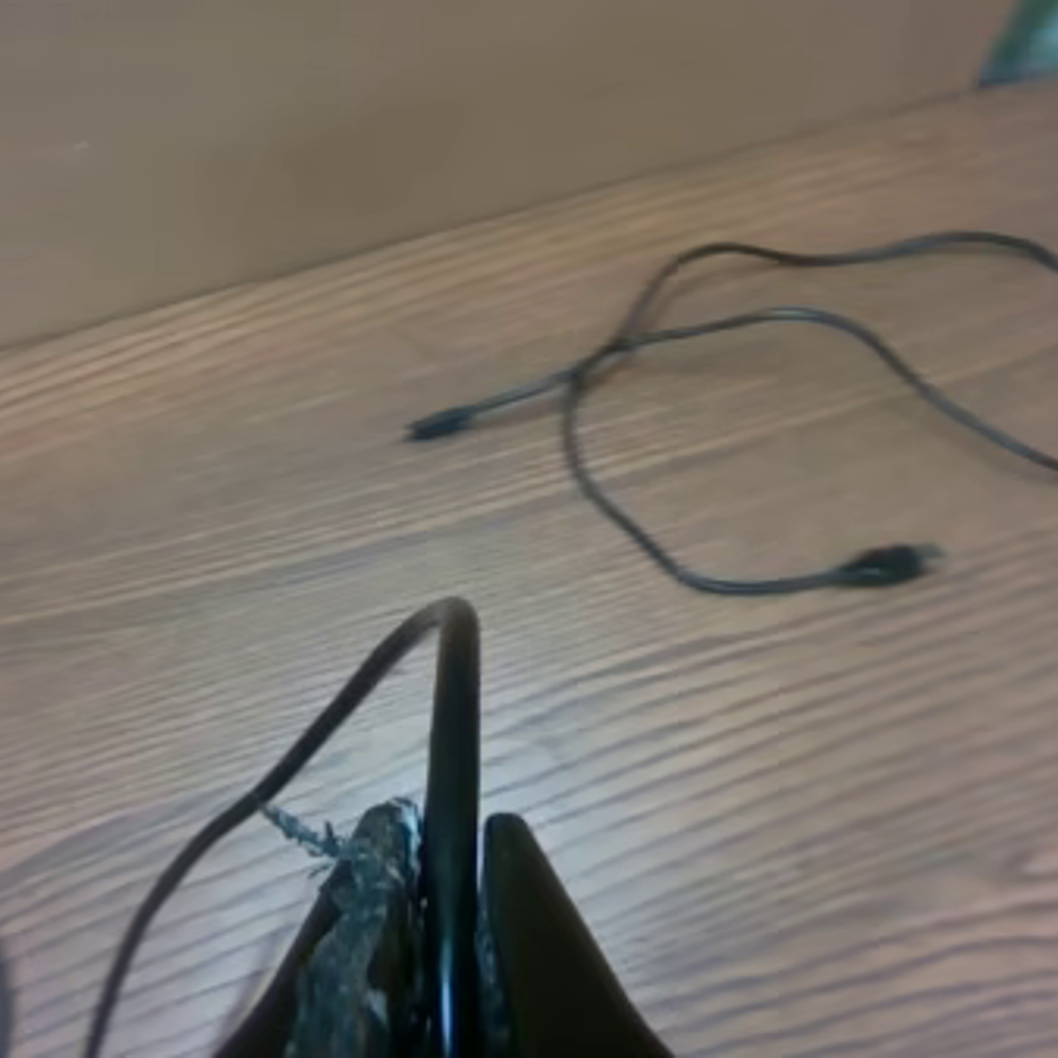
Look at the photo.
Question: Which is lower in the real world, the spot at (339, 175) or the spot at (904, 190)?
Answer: spot at (904, 190)

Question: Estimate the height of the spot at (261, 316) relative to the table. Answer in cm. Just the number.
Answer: 0.0

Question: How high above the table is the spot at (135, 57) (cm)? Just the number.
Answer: 14.7

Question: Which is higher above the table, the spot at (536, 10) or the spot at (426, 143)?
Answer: spot at (536, 10)

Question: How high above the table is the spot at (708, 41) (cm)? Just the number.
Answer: 8.2

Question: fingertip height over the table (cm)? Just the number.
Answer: 32.9

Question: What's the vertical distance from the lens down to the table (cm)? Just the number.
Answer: 42.9

